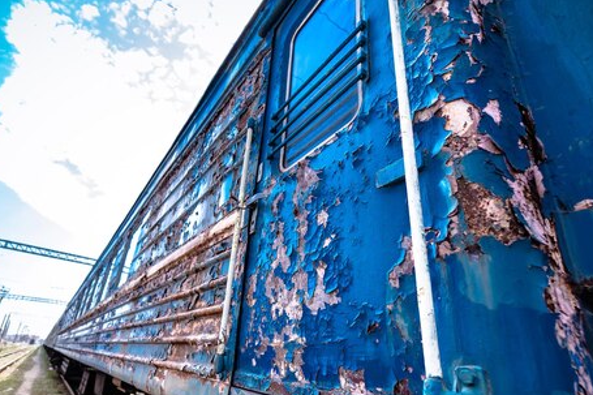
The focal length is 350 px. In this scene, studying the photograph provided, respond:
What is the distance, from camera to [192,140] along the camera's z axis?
14.0 feet

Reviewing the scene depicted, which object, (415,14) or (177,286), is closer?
(415,14)

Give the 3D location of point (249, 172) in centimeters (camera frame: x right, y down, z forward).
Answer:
(-31, -15, 221)

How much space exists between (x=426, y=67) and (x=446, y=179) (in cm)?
38

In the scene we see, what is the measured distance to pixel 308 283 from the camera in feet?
4.48

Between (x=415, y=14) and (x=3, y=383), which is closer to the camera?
(x=415, y=14)

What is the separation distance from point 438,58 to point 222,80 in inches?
117

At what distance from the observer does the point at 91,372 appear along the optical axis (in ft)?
22.2

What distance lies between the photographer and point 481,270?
0.81m

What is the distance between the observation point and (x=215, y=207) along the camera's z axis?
2.77m

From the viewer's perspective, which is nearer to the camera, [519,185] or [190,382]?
[519,185]

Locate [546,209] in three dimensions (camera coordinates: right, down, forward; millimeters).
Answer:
(615, 34, 921)

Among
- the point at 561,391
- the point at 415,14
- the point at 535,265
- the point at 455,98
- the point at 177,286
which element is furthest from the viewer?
the point at 177,286

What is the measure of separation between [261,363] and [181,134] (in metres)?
3.93

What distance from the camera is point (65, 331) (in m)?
12.5

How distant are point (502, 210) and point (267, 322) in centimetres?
106

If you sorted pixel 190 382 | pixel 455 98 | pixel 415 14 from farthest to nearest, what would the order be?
1. pixel 190 382
2. pixel 415 14
3. pixel 455 98

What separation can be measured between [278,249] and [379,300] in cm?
67

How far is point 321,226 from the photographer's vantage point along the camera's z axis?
1.41 meters

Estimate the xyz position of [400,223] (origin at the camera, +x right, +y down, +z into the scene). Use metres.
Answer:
(0.31, 0.08, 1.08)

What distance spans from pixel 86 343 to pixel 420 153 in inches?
309

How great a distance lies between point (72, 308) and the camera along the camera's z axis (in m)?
14.3

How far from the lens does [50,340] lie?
67.5 feet
